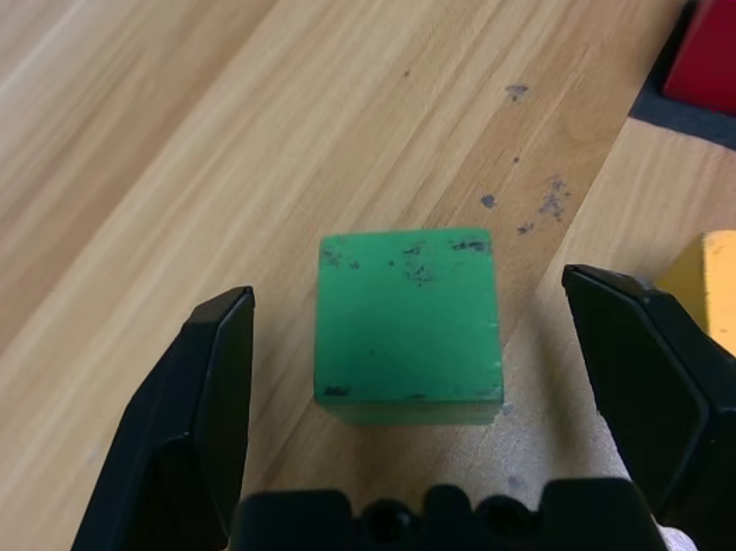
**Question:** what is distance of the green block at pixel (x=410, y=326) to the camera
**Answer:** 12 cm

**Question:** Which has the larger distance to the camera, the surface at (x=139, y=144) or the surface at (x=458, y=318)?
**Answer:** the surface at (x=139, y=144)

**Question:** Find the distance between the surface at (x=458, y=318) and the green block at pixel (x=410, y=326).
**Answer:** 1 cm

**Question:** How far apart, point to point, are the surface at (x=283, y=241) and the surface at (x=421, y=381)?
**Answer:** 8 cm

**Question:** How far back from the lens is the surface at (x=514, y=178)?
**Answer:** 17 cm

